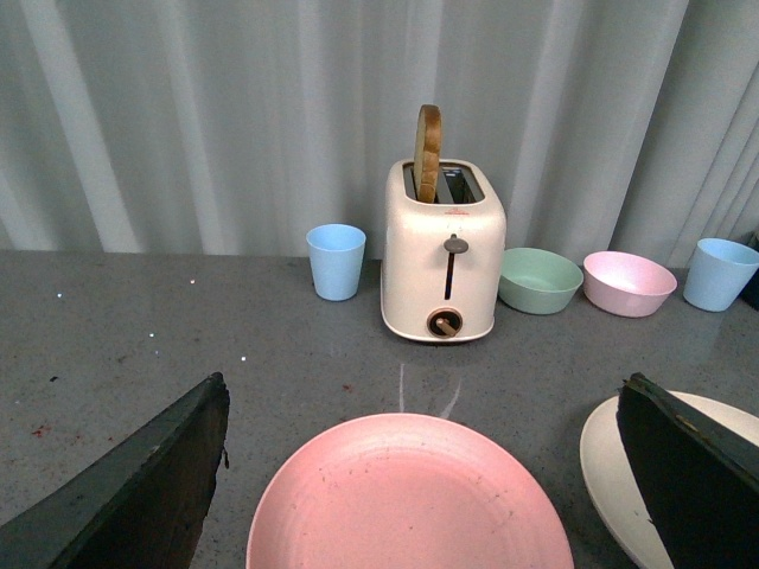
Operator: Vertically, in the tool's frame, how far is it from the tool tip's line to the pink plate @ <396, 491>?
A. up 27.6 cm
B. down 27.6 cm
Robot: B. down 27.6 cm
Operator: Ignoring left-right and up-down, how far ahead of the fingers along the gripper's pointing direction is the pink plate @ <396, 491>?
A. 18.3 cm
B. 149.0 cm
C. 36.8 cm
D. 74.0 cm
Robot: A. 18.3 cm
